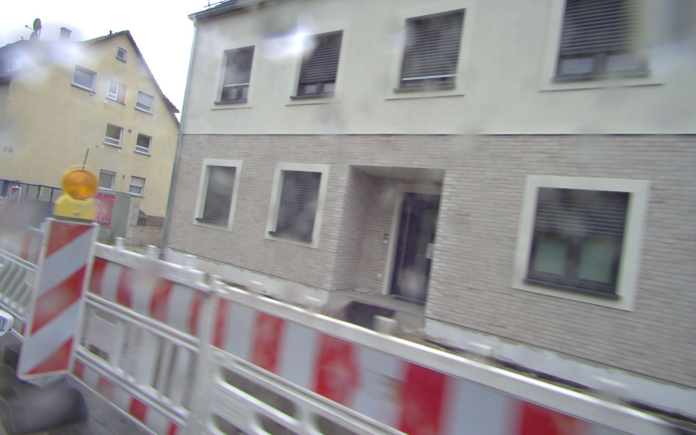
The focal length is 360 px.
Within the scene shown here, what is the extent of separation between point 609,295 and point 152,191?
27.6 metres

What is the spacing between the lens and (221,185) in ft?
29.2

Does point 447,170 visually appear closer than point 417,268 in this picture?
Yes

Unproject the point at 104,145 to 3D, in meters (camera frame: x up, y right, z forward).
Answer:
(5.00, -15.61, 22.82)

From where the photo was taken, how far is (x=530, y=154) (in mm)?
5331

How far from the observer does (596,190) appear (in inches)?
192

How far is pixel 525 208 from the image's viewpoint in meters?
5.31

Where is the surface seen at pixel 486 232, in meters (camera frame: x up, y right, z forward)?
(-0.08, 2.13, 5.56)

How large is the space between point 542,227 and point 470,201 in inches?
43.6

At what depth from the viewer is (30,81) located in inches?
762

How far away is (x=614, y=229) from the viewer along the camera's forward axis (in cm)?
488

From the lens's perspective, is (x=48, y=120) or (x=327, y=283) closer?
(x=327, y=283)

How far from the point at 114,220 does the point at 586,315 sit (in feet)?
43.0

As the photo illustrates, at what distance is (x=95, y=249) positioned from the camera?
101 inches

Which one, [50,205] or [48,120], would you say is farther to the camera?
[48,120]

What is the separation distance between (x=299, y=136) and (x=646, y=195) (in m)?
5.93

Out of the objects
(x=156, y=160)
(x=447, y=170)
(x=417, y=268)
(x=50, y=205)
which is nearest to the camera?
(x=447, y=170)

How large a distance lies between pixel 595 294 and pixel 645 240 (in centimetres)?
87

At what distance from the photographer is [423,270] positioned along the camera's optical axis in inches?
287

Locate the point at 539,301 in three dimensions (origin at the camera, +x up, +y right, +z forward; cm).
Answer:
(-103, 272, 513)

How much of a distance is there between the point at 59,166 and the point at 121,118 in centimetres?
471

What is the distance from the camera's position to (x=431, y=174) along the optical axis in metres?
6.56

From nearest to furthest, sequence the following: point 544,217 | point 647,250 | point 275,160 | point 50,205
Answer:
point 647,250, point 544,217, point 275,160, point 50,205
